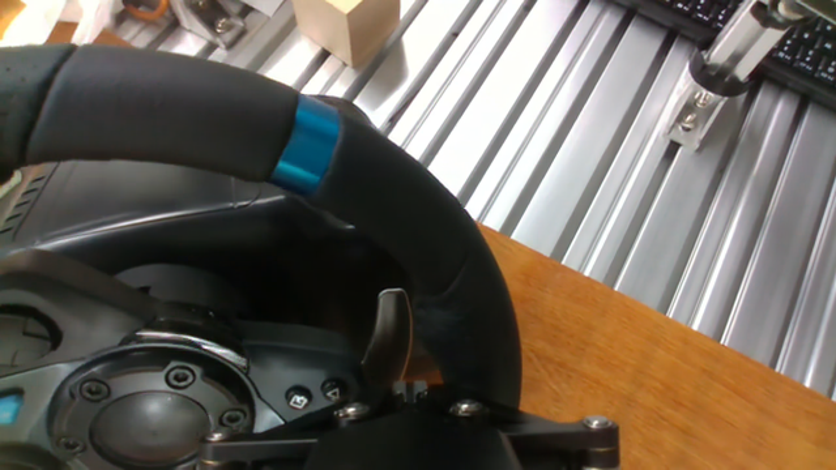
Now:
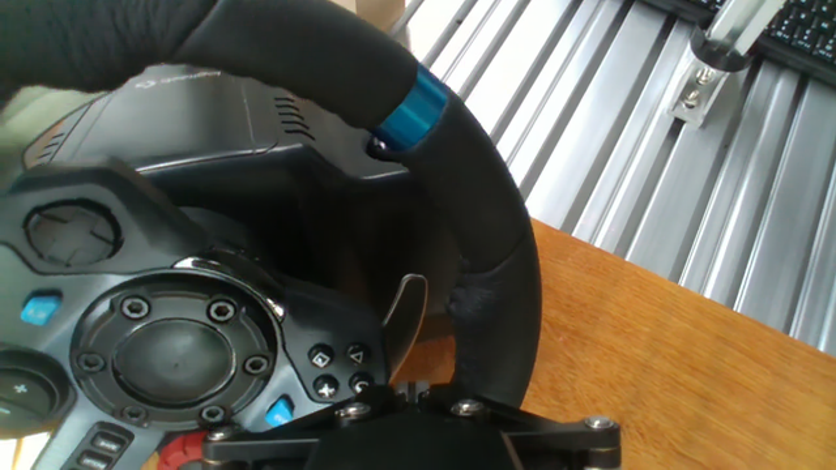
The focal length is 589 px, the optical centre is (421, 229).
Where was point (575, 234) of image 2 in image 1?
[564, 262]
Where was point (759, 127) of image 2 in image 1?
[756, 151]
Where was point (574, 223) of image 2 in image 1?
[563, 251]
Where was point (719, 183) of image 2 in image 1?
[712, 211]
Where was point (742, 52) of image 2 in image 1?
[742, 77]
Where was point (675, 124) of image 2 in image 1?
[671, 147]
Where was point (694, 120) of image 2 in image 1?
[690, 144]
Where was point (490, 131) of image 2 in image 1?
[483, 151]
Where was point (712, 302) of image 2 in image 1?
[699, 334]
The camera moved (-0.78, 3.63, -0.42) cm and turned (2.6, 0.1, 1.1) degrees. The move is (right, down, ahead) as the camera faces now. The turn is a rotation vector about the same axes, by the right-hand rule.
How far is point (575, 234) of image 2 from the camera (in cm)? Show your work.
In image 1: (564, 262)
Lens distortion: small
Corrected for the turn = (564, 262) rotated by (-2.6, -0.1, -1.1) degrees = (564, 286)
Disparity in y = 286 − 234 = 52 px
Pixels from centre = 286 − 229 = 57 px
Depth = (focal length × move down − pixels from centre × move ahead) ÷ disparity = (589 × 3.63 − 57 × (-0.42)) ÷ 52 = (2138.07 − (-23.94)) ÷ 52 = 2162.01 ÷ 52 = 41.6 cm
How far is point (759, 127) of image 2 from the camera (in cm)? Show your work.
In image 1: (756, 151)
Lens distortion: small
Corrected for the turn = (756, 151) rotated by (-2.6, -0.1, -1.1) degrees = (752, 172)
Disparity in y = 172 − 127 = 45 px
Pixels from centre = 172 − 229 = -57 px
Depth = (focal length × move down − pixels from centre × move ahead) ÷ disparity = (589 × 3.63 − (-57) × (-0.42)) ÷ 45 = (2138.07 − 23.94) ÷ 45 = 2114.13 ÷ 45 = 47.0 cm
